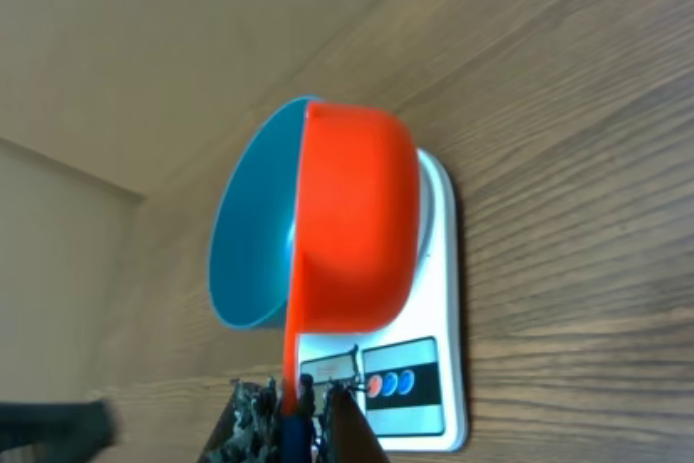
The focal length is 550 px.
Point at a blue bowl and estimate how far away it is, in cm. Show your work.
Position in the image: (252, 245)
Endpoints: (242, 327), (268, 119)
Apparent size = √((268 − 242)² + (327 − 119)²) = 210 px
Real size ≈ 15.9 cm
Depth = focal length × real size ÷ apparent size = 550 × 15.9 ÷ 210 = 41.6 cm
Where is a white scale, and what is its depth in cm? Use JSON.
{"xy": [411, 401], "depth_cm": 32.4}
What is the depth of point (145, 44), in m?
0.677
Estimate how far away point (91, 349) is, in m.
1.012
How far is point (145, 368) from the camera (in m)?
0.762
